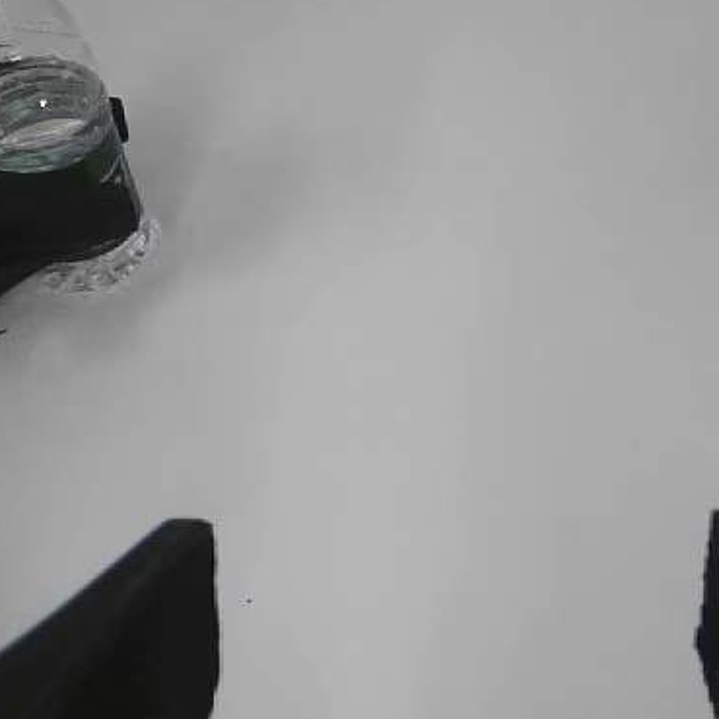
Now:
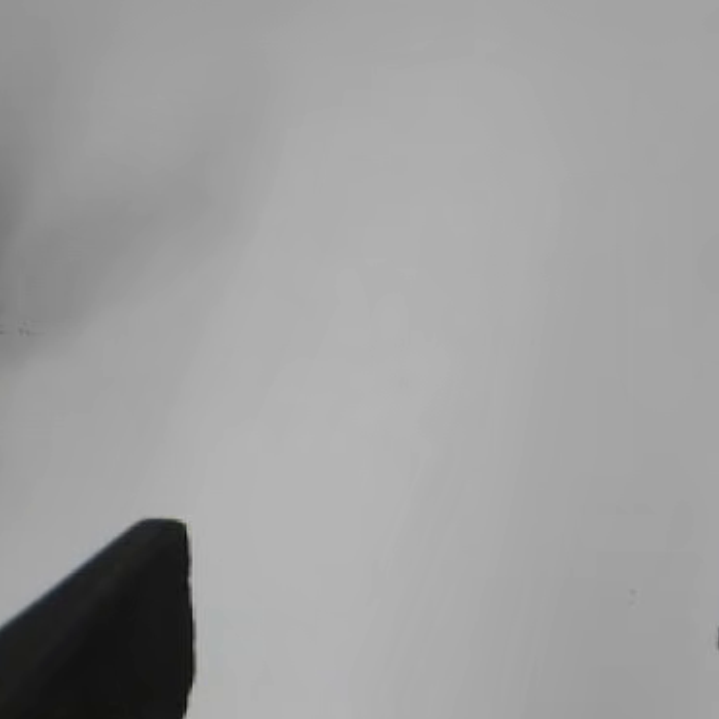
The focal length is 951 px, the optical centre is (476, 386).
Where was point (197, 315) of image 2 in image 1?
[220, 219]
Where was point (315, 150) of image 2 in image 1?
[324, 91]
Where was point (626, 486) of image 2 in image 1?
[634, 340]
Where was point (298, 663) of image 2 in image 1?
[327, 494]
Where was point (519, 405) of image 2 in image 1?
[527, 279]
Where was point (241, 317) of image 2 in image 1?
[262, 219]
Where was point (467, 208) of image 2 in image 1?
[466, 129]
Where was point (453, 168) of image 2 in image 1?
[452, 99]
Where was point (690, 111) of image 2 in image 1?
[666, 49]
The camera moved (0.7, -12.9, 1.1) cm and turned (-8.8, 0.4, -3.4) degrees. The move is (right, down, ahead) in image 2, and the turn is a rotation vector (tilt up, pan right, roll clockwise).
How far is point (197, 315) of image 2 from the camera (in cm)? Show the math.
Same point in image 1: (220, 219)
Lens distortion: small
Corrected for the turn = (220, 219) rotated by (8.8, -0.4, 3.4) degrees = (217, 47)
Disparity in y = 47 - 315 = -268 px
Pixels from centre = 47 - 386 = -339 px
Depth = (focal length * move down - pixels from centre * move ahead) / disparity = (951 * (-12.9) - (-339) * 1.1) / (-268) = (-12267.9 - (-372.9)) / (-268) = -11895 / (-268) = 44.4 cm
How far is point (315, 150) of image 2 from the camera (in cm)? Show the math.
Same point in image 1: (324, 91)
Lens distortion: small
Corrected for the turn = (324, 91) rotated by (8.8, -0.4, 3.4) degrees = (331, -88)
Disparity in y = -88 - 150 = -238 px
Pixels from centre = -88 - 386 = -474 px
Depth = (focal length * move down - pixels from centre * move ahead) / disparity = (951 * (-12.9) - (-474) * 1.1) / (-238) = (-12267.9 - (-521.4)) / (-238) = -11746.5 / (-238) = 49.4 cm
